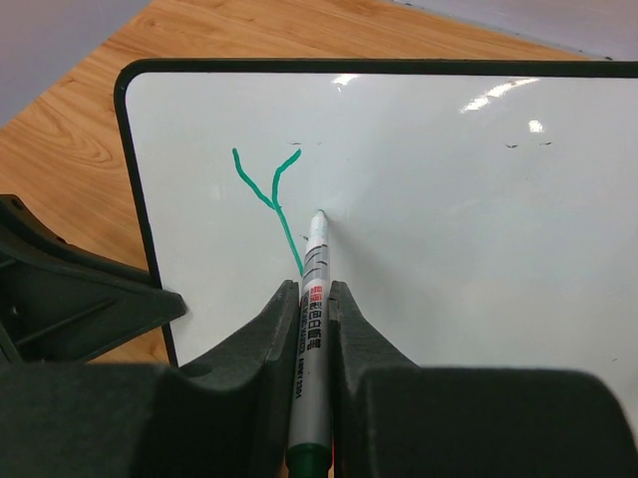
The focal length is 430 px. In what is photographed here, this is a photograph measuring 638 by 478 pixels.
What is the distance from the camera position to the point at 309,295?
12.8 centimetres

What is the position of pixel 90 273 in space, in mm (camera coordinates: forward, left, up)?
(224, 118, -18)

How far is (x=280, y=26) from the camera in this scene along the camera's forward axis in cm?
50.2

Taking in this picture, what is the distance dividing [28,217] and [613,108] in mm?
293

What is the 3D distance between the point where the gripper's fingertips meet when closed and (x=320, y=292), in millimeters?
19

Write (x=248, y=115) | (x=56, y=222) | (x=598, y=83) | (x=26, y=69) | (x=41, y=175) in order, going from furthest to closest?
1. (x=26, y=69)
2. (x=41, y=175)
3. (x=56, y=222)
4. (x=248, y=115)
5. (x=598, y=83)

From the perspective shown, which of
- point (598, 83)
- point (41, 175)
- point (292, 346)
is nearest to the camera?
point (292, 346)

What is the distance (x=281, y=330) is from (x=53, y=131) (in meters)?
0.489

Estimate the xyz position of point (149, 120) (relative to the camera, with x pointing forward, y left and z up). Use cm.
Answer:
(19.5, 7.7, 5.3)

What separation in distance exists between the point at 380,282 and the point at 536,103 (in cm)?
10.0

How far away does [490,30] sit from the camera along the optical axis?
449mm

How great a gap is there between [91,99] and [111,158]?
10.2 centimetres

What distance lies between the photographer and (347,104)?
17.0 cm

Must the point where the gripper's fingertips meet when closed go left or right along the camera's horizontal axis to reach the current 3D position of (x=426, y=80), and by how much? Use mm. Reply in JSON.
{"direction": "right", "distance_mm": 42}

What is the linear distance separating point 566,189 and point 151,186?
0.188 metres

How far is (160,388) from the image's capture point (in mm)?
34

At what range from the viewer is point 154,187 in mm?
213

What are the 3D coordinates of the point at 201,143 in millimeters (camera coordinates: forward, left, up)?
(195, 53, 43)

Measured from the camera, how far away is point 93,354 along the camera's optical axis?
0.231m

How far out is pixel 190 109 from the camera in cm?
18.8

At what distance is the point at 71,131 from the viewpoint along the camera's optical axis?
1.538 feet

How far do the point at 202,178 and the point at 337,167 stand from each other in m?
0.066

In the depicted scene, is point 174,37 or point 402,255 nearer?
point 402,255

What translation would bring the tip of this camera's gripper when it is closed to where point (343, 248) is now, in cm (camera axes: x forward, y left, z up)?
(4.9, -1.2, 1.4)

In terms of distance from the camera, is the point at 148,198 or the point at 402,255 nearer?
the point at 402,255

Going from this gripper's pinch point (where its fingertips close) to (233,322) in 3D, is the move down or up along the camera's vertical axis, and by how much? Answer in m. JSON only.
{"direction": "down", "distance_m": 0.028}

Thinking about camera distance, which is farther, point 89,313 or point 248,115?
point 89,313
